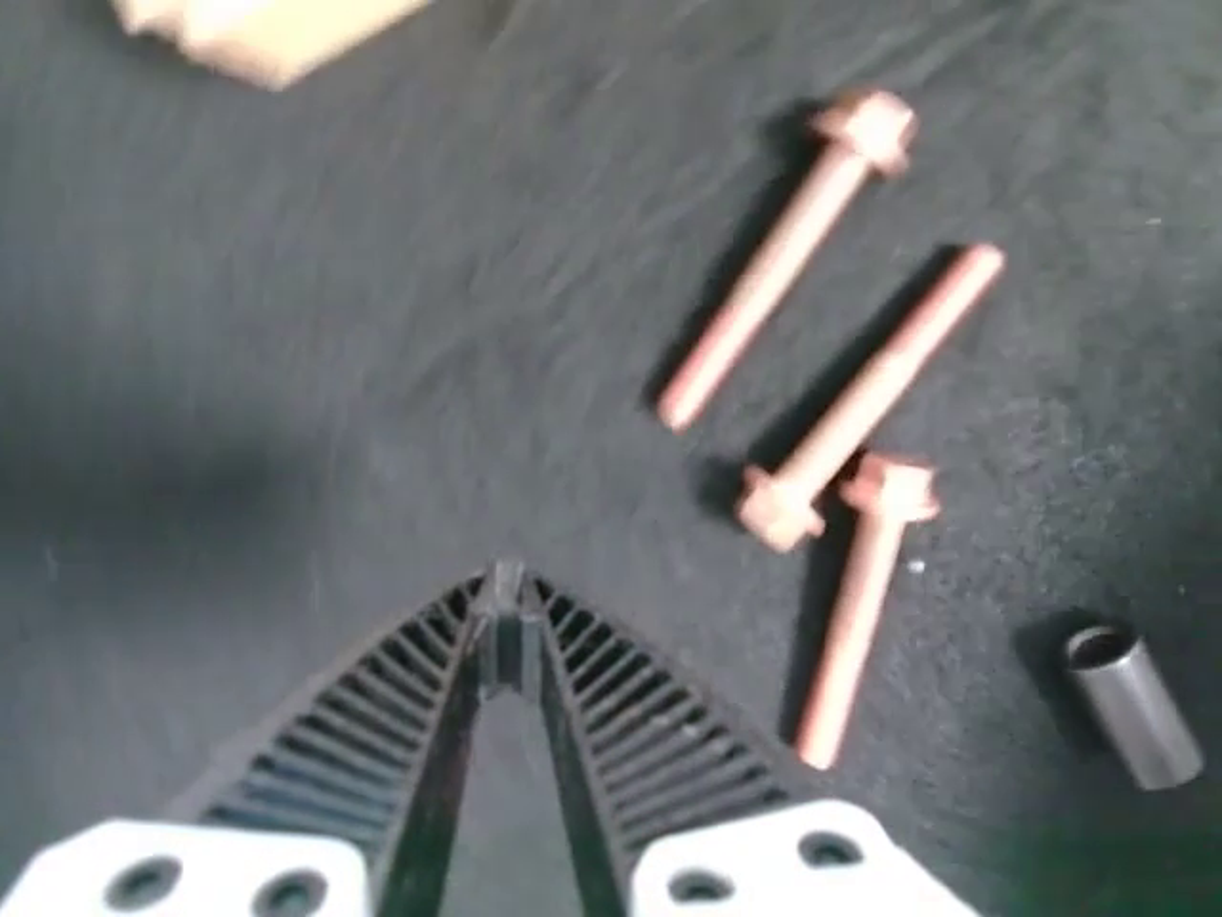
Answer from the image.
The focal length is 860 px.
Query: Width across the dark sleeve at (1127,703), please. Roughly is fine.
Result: Roughly 18 millimeters.
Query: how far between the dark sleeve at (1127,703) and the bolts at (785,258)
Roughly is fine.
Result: Roughly 120 millimeters.
